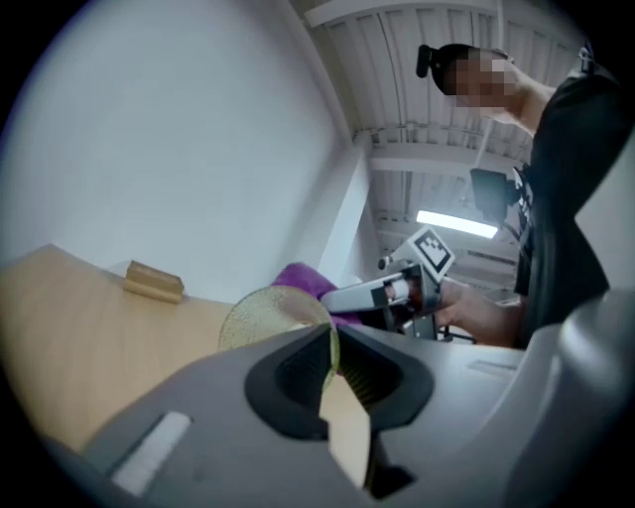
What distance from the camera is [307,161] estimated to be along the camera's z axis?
105.2 cm

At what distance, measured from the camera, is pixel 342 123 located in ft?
3.856

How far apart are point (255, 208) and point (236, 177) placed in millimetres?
207

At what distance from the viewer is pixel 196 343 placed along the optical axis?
1.025ft

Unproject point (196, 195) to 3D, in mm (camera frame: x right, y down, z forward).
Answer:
(-553, -249, 517)

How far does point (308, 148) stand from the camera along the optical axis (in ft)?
3.338

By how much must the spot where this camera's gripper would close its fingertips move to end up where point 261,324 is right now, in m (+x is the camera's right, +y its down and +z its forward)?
(-0.062, 0.011, 0.009)

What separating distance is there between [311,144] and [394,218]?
2.594 metres

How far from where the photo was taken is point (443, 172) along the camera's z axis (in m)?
1.340

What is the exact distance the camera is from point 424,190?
79.89 inches

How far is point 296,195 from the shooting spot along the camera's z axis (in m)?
1.065

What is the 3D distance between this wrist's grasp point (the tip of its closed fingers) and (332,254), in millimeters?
1153

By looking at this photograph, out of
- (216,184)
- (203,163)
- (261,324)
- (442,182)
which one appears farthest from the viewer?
(442,182)

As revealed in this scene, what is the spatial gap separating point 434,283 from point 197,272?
2.837ft

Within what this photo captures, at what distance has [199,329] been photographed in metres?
0.385

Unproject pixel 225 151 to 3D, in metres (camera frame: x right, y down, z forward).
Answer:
(-0.465, -0.486, 0.558)

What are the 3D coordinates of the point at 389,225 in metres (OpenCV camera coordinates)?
(1.485, -0.598, 3.138)

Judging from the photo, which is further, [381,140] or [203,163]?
[381,140]

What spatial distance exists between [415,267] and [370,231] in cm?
298.3

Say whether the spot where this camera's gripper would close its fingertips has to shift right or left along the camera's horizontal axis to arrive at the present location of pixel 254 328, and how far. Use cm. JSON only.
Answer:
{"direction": "left", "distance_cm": 6.9}

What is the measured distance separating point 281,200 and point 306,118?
0.678 metres

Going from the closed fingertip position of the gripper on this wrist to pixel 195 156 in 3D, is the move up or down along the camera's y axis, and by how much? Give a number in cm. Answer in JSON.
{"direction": "up", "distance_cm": 46.7}

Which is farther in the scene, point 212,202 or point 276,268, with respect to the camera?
point 276,268

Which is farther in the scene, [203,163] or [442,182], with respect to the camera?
[442,182]

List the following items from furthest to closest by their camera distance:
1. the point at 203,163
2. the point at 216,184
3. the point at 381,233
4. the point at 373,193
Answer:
the point at 381,233
the point at 373,193
the point at 216,184
the point at 203,163

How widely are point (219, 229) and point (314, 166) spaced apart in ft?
2.920

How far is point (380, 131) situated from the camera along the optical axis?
1.444m
